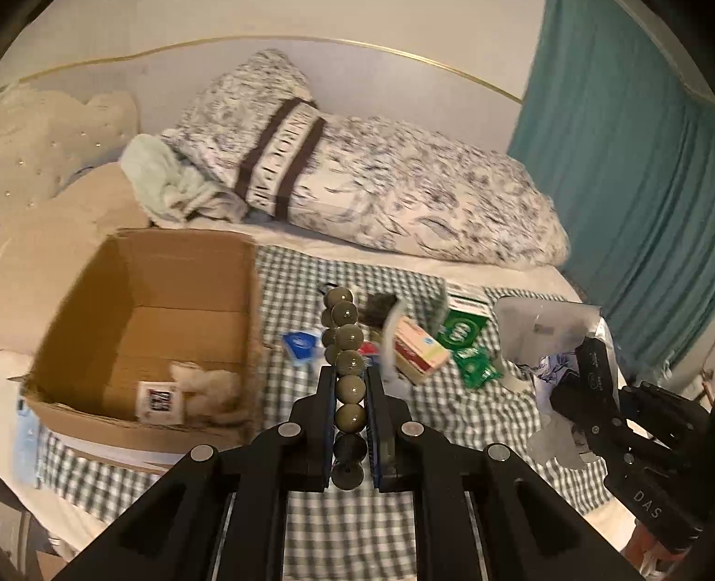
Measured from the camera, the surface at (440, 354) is 16.2 inches away.
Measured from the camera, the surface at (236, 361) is 14.0 inches away.
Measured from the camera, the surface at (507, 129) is 43.5 inches away.
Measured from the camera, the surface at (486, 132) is 44.4 inches away.
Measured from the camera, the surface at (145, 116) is 39.5 inches away.
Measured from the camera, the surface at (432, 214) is 24.7 inches away.
